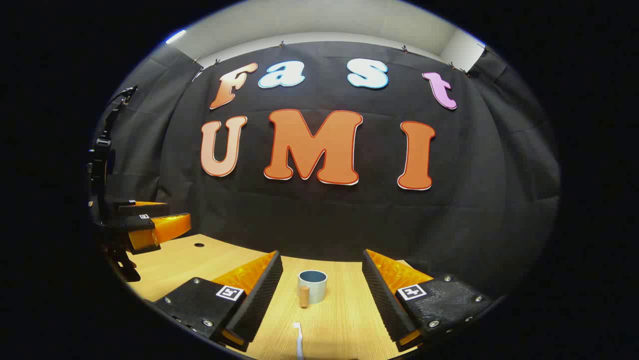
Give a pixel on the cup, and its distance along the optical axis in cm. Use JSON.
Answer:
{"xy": [312, 286], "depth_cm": 31.7}

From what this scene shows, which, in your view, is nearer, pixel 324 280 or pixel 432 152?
pixel 324 280

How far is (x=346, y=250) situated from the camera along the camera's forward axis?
2.053 feet

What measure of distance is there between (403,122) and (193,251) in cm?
111.3

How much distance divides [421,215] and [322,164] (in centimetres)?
47.8

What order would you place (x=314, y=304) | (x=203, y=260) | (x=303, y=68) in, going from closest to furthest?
(x=314, y=304)
(x=203, y=260)
(x=303, y=68)

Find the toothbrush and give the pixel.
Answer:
(299, 340)

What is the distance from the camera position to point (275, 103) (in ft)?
1.95

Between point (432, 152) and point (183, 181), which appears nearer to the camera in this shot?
point (432, 152)

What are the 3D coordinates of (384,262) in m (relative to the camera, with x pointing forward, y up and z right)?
(0.113, -0.074, 0.054)

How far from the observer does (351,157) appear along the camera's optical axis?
57.7cm

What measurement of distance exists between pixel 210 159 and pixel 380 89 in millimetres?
892

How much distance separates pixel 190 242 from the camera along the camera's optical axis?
0.57 meters

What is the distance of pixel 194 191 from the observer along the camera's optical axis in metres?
0.70

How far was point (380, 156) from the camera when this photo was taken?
0.57 meters

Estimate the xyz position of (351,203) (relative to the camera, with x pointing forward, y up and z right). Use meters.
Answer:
(0.601, -0.080, 0.119)

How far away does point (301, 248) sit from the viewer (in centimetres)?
64.6

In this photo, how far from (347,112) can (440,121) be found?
44.1cm

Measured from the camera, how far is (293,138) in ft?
1.94
